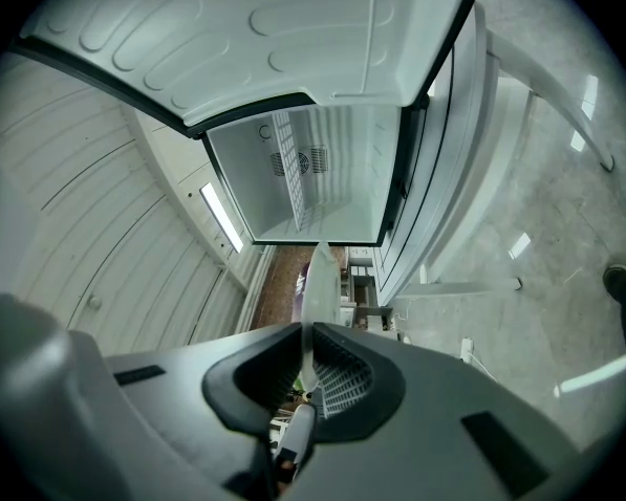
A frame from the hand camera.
Question: Not the pixel distance, the real one: how far is point (x=193, y=181) from point (x=413, y=158) in centimeters?
Answer: 261.7

Question: In three-dimensional space, how far apart are point (x=397, y=240) and point (x=392, y=189) in centimeters?
Answer: 15.6

Question: Measure how much further back point (x=247, y=134) is relative to point (x=283, y=133). I need it in centimeters.
Answer: 5.6

Question: Judging from the image, how far is point (x=247, y=134) from point (x=283, y=133) in centimeters?
Answer: 15.0

Question: Can you see whether point (x=193, y=181) or point (x=397, y=240) is farther from the camera?
Answer: point (x=193, y=181)

Question: Tell me the distance from the viewpoint to point (x=413, y=158). I need it in centimeters.
Answer: 29.2

Question: Can you tell how far point (x=392, y=189) is from the camera in centimeters?
Answer: 35.5

